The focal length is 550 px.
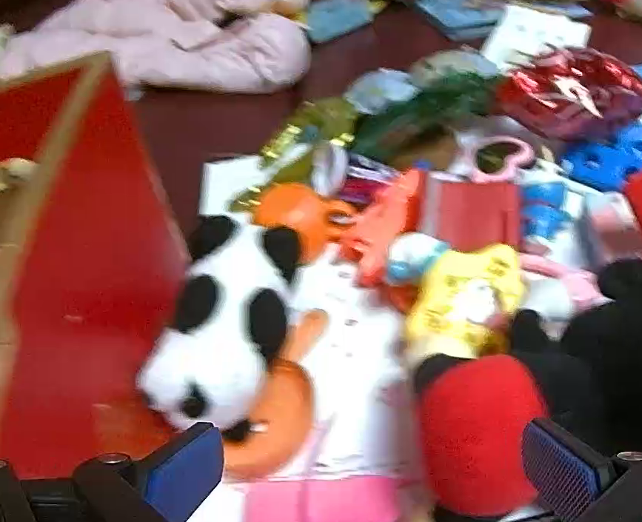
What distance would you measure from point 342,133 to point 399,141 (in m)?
0.05

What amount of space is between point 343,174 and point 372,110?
0.09 metres

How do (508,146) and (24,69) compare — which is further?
(24,69)

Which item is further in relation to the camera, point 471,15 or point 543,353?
point 471,15

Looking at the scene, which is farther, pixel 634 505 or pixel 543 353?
pixel 543 353

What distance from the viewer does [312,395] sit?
35.6 centimetres

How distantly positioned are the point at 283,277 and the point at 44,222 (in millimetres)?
191

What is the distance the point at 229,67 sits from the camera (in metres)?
0.77

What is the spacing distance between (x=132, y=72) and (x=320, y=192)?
0.51 metres

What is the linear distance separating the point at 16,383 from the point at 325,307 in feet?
0.86

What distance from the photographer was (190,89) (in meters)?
0.81

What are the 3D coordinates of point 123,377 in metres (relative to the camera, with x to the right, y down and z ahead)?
(-0.115, 0.065, 0.299)

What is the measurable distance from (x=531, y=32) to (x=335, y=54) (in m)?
0.31

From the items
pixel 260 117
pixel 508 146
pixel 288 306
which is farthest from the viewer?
pixel 260 117

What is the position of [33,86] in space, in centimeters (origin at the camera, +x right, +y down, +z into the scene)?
(-19.1, -11.6, 31.7)

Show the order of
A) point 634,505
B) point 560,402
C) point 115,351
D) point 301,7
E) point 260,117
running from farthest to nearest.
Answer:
point 301,7, point 260,117, point 115,351, point 560,402, point 634,505

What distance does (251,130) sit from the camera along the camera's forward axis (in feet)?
2.33

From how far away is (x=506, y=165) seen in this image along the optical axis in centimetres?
42.3

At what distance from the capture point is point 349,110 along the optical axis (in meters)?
0.51

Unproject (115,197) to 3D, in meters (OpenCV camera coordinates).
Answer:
(-0.124, -0.039, 0.315)

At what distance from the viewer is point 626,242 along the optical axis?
0.36 metres

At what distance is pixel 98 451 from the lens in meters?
0.26

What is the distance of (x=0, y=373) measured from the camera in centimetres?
17.6
